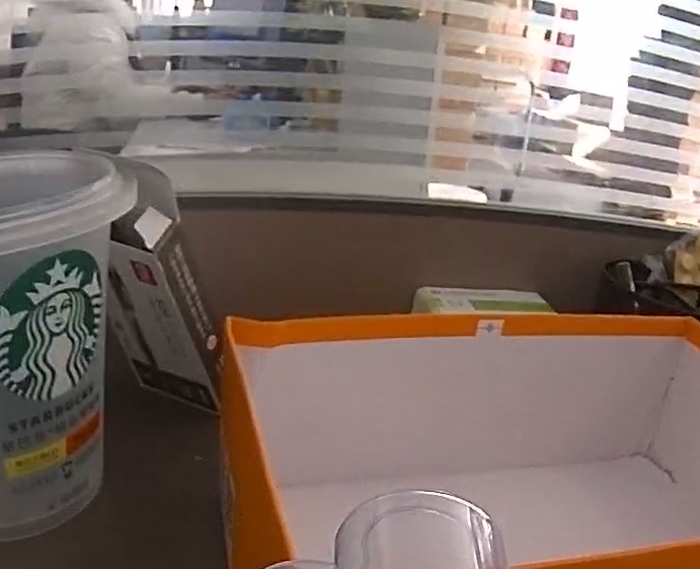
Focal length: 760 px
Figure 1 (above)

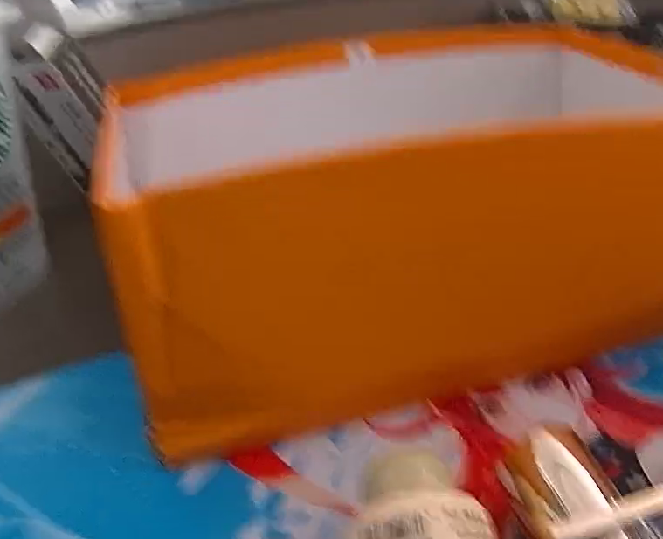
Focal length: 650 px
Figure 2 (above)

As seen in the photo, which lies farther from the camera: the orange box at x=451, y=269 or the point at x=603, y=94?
The point at x=603, y=94, it's more distant.
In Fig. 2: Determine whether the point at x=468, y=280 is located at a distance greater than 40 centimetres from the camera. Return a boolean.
false
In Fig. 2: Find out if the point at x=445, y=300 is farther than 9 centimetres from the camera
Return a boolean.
true
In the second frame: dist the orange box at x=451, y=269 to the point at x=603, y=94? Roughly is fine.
I get 24 centimetres.
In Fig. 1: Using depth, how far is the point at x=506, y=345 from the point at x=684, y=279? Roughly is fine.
Just about 22 centimetres.
